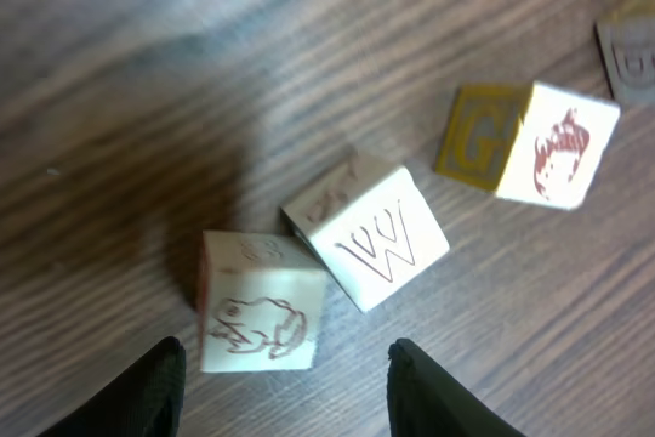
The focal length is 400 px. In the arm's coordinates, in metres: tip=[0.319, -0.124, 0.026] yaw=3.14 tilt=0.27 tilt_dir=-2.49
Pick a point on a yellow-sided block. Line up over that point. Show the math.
Yellow-sided block: at (489, 109)
Spot straight below the gripper: (272, 343)
Offset right in the image: about 0.065 m
Offset up in the image: about 0.058 m
Image right, in the arm's axes = (cos(yaw), sin(yaw)) = (cos(3.14), sin(3.14)) = (-1.000, 0.002)
Image up, in the arm's axes = (-sin(yaw), cos(yaw)) = (-0.002, -1.000)
Move = offset right * image right + offset up * image up = 0.065 * (-1.000, 0.002) + 0.058 * (-0.002, -1.000) = (-0.065, -0.058) m
Goal = tip + move = (0.319, -0.124) + (-0.065, -0.058) = (0.254, -0.182) m
Distance to move = sqrt((-0.065)^2 + (-0.058)^2) = 0.087 m
Already lined up (within 0.02 m)? 0.087 >= 0.02, so no
